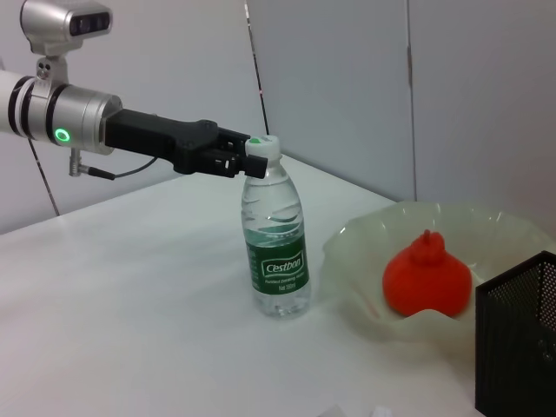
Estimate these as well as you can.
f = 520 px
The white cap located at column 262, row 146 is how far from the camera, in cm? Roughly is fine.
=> 46 cm
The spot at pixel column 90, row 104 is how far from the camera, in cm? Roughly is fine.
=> 46 cm
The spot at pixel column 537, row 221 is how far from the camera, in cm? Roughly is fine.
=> 54 cm
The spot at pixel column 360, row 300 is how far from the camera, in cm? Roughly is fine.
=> 47 cm
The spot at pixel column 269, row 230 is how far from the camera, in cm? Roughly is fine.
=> 48 cm
